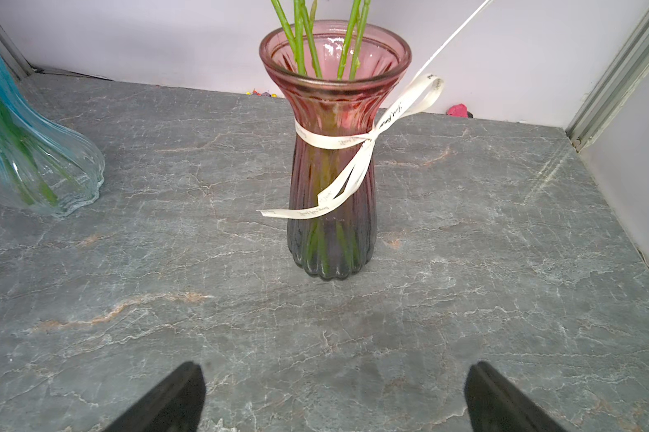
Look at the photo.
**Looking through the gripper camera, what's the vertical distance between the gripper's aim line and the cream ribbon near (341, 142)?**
up: 0.047 m

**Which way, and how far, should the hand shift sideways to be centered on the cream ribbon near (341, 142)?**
right: 0.005 m

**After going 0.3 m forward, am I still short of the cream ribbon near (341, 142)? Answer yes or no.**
no

